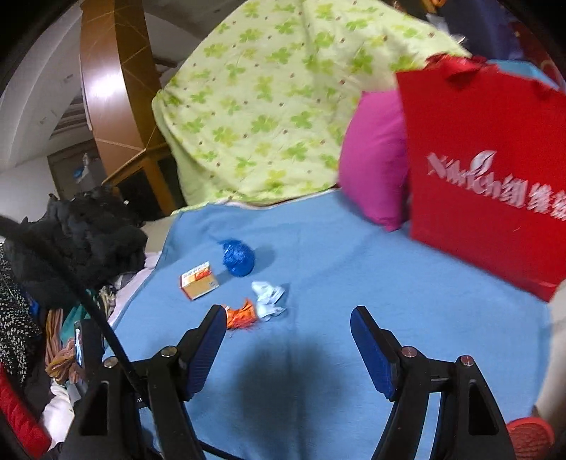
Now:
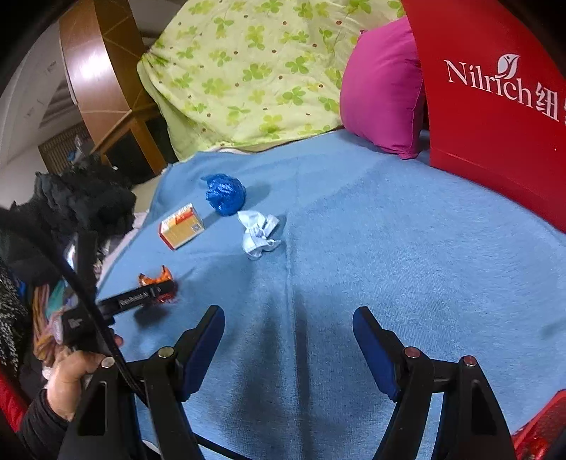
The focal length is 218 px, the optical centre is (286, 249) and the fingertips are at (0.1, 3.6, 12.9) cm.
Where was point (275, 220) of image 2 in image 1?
[281, 290]
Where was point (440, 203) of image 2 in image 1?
[412, 278]
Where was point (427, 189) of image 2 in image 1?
[405, 264]
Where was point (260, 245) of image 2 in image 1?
[270, 312]
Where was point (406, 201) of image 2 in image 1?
[387, 276]
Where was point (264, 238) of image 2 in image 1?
[272, 306]
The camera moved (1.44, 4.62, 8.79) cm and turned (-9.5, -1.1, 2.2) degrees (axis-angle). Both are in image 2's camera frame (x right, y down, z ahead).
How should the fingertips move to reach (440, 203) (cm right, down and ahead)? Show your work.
Same point in image 1: (412, 278)
Lens distortion: too large to triangulate
Depth by eye: about 22.8 cm
Right of the camera: about 20.1 cm
Down from the camera: about -6.0 cm
From the fingertips = (right, down, depth) - fingertips = (20.1, -6.0, 22.8) - (0.1, 3.6, 12.9) = (20.0, -9.6, 9.9) cm
Between the fingers? no
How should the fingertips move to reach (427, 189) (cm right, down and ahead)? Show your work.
Same point in image 1: (405, 264)
Lens distortion: too large to triangulate
Depth by eye: about 25.7 cm
Right of the camera: about 20.3 cm
Down from the camera: about -8.7 cm
From the fingertips = (right, down, depth) - fingertips = (20.3, -8.7, 25.7) - (0.1, 3.6, 12.9) = (20.2, -12.3, 12.8) cm
Between the fingers? no
